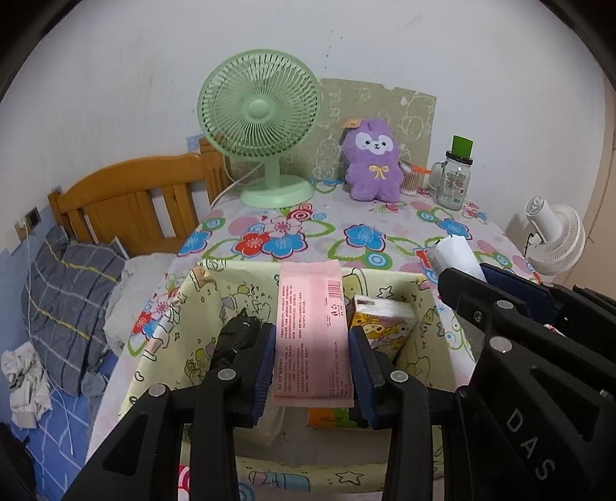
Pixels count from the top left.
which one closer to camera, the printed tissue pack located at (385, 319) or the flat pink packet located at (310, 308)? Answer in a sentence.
It's the flat pink packet.
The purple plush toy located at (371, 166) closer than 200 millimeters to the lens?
no
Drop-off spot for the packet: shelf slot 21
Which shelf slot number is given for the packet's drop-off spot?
The packet's drop-off spot is shelf slot 21.
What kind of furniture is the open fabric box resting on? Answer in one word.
Table
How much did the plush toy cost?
Can't tell from the photo.
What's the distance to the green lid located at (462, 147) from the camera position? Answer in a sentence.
It's about 414 millimeters away.
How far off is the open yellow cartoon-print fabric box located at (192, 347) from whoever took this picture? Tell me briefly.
Around 166 millimeters.
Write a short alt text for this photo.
A gripper holds a pink packet over an open fabric box, with a fan and a plush toy behind it.
